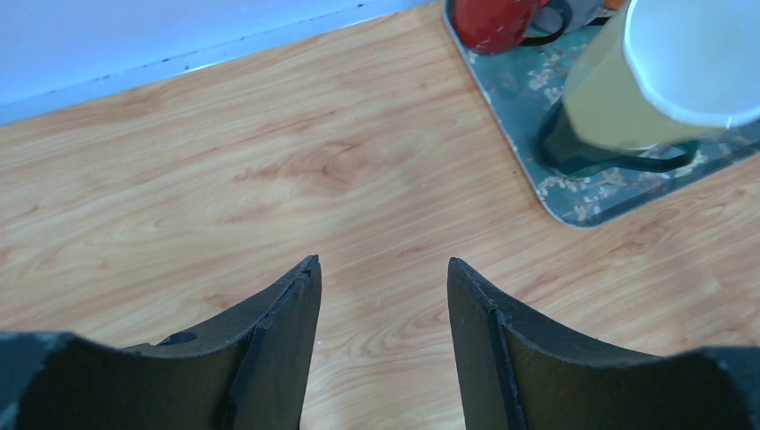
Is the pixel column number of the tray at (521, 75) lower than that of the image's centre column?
No.
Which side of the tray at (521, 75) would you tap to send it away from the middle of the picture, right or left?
Left.
